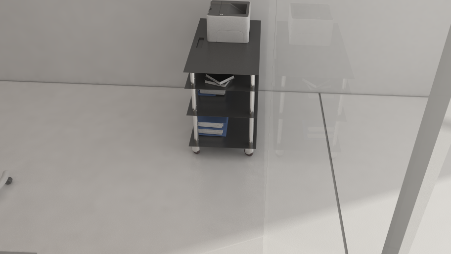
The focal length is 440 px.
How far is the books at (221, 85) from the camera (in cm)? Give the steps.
Endpoints: (204, 81), (229, 83)
True size: about 19.1 cm
Apparent size = sqrt((229 - 204)^2 + (83 - 81)^2) = 25 px
Distance = focal length * true size / apparent size = 440 * 19.1 / 25 = 336.2 cm
